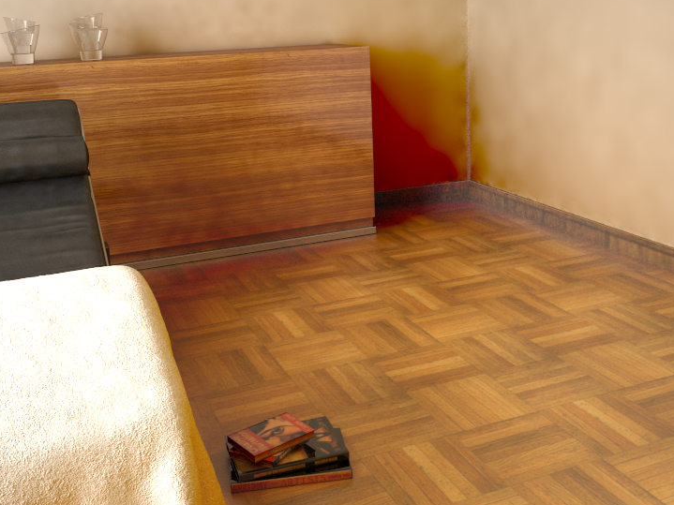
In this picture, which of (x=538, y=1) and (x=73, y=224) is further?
(x=538, y=1)

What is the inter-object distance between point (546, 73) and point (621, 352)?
168 centimetres

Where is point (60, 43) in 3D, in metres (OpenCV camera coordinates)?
(-1.24, -0.93, 3.64)

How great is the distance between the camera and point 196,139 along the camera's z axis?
3537 millimetres

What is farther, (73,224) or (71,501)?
(73,224)

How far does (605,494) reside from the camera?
1900mm

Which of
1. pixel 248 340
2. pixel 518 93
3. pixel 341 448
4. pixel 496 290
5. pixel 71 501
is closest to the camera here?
pixel 71 501

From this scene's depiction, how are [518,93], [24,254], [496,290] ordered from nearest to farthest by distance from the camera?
[24,254] < [496,290] < [518,93]

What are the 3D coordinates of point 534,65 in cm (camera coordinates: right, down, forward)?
(95, -90, 389)

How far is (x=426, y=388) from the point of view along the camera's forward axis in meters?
2.43

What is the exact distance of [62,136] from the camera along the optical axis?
2.67 meters

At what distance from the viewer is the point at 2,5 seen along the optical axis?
11.5ft

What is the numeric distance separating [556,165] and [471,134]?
766 mm

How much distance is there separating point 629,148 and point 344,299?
1.35 metres

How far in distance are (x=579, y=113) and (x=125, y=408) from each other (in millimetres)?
2706

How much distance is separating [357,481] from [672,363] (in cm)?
110

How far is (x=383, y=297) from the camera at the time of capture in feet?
10.3

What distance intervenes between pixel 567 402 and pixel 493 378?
0.24 meters

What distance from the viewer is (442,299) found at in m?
3.11

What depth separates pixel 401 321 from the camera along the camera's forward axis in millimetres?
2916

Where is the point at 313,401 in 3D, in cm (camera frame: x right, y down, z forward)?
(-6, 41, 238)

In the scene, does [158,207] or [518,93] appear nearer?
[158,207]

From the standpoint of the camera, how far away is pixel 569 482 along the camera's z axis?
195cm
